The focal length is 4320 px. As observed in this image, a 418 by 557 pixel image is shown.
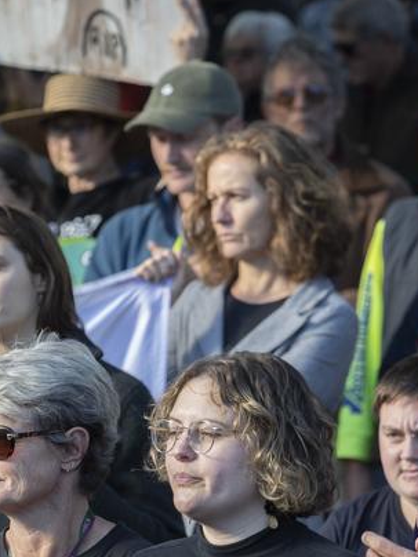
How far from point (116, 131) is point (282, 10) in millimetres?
6390

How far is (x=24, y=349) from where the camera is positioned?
9.22 meters

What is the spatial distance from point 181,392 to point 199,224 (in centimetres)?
388

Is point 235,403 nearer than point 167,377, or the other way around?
point 235,403

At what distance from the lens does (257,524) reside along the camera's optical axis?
26.3 ft

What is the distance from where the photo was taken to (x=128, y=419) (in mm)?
10324

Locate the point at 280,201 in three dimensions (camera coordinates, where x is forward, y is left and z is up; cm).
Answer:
(1181, -20, 21)

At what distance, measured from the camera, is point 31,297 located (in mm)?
10929

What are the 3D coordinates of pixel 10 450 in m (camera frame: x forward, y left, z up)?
(8.80, 0.40, -0.35)

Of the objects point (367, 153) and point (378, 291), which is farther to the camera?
point (367, 153)

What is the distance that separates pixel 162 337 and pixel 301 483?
168 inches

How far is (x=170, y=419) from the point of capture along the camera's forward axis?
8.19 meters

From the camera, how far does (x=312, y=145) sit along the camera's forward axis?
12.7 m

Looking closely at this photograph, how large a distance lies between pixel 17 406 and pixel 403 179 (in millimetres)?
6472

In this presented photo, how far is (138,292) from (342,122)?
17.4 ft

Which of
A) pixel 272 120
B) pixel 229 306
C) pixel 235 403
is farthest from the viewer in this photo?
pixel 272 120

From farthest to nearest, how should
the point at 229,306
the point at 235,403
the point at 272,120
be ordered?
the point at 272,120 > the point at 229,306 > the point at 235,403

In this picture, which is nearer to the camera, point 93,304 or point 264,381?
point 264,381

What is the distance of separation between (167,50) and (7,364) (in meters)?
5.55

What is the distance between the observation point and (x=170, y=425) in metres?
8.17

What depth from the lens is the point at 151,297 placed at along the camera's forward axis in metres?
12.5

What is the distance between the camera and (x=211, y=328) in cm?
1203

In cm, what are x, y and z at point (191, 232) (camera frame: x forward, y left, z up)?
(1216, 5, 13)
